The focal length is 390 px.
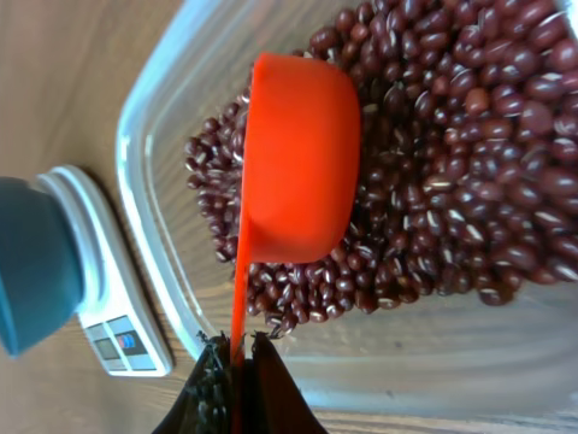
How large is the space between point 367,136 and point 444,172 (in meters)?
0.027

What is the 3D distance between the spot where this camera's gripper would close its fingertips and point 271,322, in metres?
0.063

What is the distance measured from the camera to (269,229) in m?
0.096

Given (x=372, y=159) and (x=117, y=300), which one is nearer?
(x=372, y=159)

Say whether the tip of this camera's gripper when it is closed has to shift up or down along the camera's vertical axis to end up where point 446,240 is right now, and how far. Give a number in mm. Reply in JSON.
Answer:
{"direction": "up", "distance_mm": 28}

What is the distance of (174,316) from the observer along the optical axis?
1.032 ft

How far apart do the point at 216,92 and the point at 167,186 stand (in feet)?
0.289

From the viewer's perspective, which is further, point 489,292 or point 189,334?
point 189,334

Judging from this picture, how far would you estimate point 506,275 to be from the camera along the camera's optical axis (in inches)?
3.96

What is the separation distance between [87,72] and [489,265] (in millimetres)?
333

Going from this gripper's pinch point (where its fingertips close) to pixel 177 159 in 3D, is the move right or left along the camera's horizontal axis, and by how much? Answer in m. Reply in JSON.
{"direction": "left", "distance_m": 0.065}

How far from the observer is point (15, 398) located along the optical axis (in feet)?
3.027

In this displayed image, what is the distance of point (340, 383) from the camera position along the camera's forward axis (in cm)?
20.7

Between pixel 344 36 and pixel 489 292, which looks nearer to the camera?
pixel 489 292

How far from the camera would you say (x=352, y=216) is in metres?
0.140

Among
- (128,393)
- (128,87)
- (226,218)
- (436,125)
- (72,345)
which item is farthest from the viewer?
(72,345)

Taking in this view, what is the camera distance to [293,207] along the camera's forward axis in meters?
0.095

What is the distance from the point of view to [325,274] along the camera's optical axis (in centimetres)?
14.5

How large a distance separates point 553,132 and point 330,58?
0.217 ft

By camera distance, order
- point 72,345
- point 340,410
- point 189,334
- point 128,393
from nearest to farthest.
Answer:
point 340,410 < point 189,334 < point 128,393 < point 72,345

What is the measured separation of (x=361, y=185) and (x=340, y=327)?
9.0 cm

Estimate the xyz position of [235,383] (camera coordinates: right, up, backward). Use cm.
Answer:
(-1.0, -3.0, -7.0)

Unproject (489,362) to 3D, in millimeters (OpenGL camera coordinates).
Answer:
(74, -54, -153)

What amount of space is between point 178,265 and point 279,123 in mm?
220

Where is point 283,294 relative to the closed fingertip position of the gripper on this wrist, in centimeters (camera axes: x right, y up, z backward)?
(0.7, 0.4, -6.0)

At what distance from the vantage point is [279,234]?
97 mm

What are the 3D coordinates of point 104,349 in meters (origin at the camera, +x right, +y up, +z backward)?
(-0.198, -0.142, -0.401)
